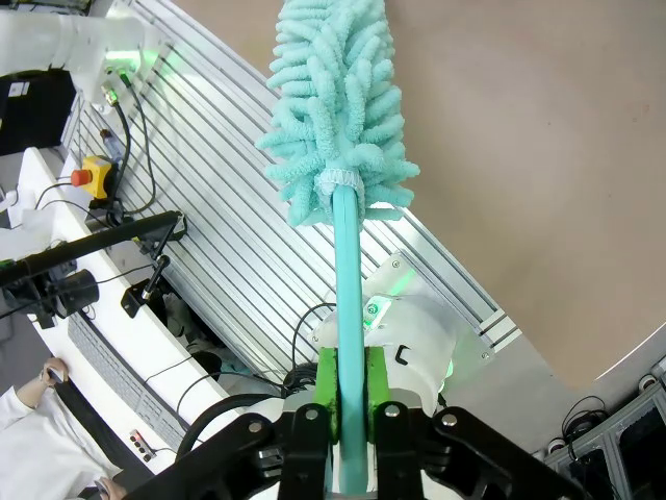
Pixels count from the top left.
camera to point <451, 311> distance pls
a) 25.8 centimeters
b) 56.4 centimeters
b)
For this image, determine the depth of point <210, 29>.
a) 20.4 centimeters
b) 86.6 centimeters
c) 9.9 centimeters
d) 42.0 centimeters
d)
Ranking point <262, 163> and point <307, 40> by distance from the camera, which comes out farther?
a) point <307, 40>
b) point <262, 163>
b)
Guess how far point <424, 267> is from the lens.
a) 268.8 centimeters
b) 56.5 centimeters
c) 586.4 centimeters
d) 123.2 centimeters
b)
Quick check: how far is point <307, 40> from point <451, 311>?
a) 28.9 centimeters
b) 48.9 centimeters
b)
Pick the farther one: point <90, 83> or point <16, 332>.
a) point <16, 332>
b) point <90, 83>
a)
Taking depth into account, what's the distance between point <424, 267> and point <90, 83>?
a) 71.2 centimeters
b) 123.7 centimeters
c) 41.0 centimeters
a)
